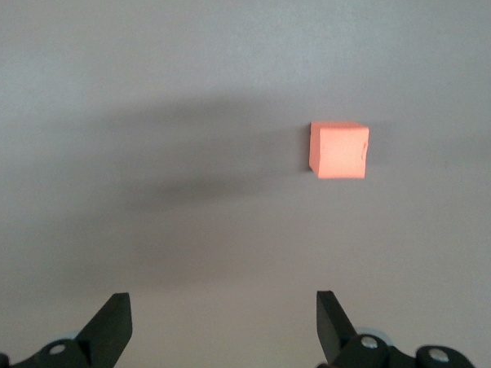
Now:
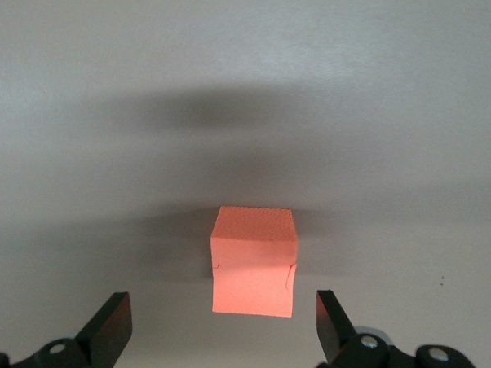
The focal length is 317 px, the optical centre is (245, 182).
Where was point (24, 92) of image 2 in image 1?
[191, 50]
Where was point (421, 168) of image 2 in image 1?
[435, 90]
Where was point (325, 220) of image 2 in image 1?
[378, 126]
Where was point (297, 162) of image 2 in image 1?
[361, 89]
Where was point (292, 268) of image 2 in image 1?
[365, 145]
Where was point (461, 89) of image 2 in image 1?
[459, 39]
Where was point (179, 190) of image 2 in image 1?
[287, 110]
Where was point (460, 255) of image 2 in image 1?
[459, 145]
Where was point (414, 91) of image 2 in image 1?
[432, 41]
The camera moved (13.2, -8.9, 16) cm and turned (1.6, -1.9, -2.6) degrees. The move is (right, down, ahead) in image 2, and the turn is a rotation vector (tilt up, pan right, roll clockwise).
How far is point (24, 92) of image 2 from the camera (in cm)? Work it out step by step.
Match in image 1: (191, 50)
Lens distortion: small
With the camera's turn undone = (191, 50) rotated by (-1.6, 1.9, 2.6) degrees = (208, 59)
Shift in x = 208 - 24 = 184 px
Pixels from centre = 208 - 245 = -37 px
Depth = (focal length · move right - pixels from centre · move ahead) / shift = (317 · 13.2 - (-37) · 16) / 184 = (4184.4 - (-592)) / 184 = 4776.4 / 184 = 26.0 cm
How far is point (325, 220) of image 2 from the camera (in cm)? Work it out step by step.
Match in image 1: (378, 126)
Lens distortion: small
With the camera's turn undone = (378, 126) rotated by (-1.6, 1.9, 2.6) degrees = (392, 141)
Shift in y = 141 - 220 = -79 px
Pixels from centre = 141 - 182 = -41 px
Depth = (focal length · move down - pixels from centre · move ahead) / shift = (317 · (-8.9) - (-41) · 16) / (-79) = (-2821.3 - (-656)) / (-79) = -2165.3 / (-79) = 27.4 cm
